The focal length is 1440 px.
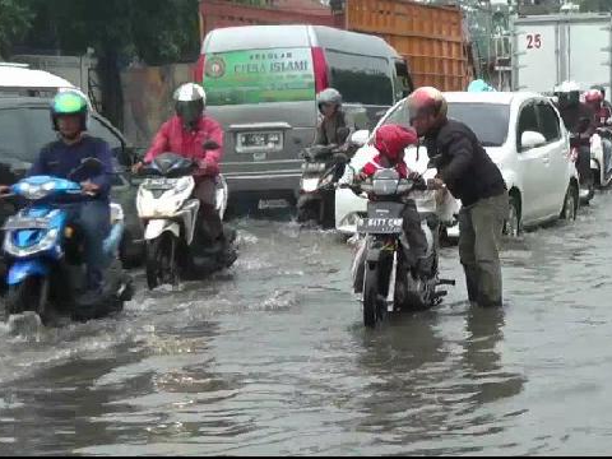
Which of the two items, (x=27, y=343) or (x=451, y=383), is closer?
(x=451, y=383)

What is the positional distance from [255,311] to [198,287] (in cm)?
146

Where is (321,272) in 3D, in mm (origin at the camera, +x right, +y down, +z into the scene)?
(140, 374, 12609)

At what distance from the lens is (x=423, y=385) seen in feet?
24.7

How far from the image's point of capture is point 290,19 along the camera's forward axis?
24.7 metres

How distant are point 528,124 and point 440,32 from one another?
1412 cm

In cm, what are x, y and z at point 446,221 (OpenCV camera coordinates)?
(123, -7, 1252)

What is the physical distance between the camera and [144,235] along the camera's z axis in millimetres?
11435

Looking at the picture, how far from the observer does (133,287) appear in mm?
10309

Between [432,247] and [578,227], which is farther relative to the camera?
[578,227]

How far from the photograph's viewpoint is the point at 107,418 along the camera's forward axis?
22.7 feet

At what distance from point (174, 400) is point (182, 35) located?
20256mm

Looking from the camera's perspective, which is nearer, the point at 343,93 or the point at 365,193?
the point at 365,193

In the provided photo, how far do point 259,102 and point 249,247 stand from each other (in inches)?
109

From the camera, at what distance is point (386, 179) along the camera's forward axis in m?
9.39

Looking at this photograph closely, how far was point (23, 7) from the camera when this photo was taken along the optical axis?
77.6 ft

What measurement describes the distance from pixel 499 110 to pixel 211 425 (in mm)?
9214

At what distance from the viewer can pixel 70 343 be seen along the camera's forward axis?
908 centimetres

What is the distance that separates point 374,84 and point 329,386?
1257cm

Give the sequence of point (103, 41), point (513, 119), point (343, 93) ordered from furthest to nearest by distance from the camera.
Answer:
point (103, 41), point (343, 93), point (513, 119)

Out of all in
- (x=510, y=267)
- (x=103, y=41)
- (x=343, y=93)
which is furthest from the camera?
(x=103, y=41)

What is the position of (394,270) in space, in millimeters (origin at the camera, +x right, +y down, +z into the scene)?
(592, 277, 9604)

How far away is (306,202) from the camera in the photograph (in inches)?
642
